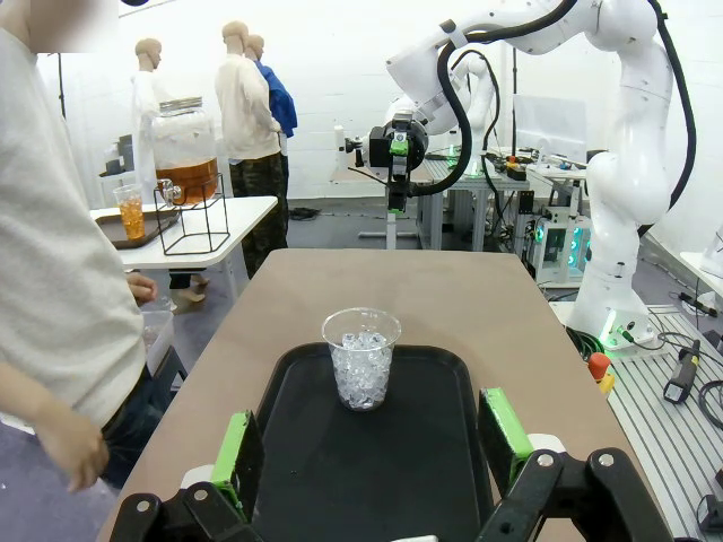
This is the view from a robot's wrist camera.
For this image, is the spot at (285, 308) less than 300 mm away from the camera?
no
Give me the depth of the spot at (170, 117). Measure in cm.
Approximately 80.9 cm.
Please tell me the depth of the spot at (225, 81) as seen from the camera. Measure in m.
Somewhere near 1.955 m.
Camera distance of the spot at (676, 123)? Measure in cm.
Close to 240.9 cm.
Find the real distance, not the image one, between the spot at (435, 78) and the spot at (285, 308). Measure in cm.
49.3 cm or so.
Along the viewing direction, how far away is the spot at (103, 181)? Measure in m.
I'd say 3.193 m.
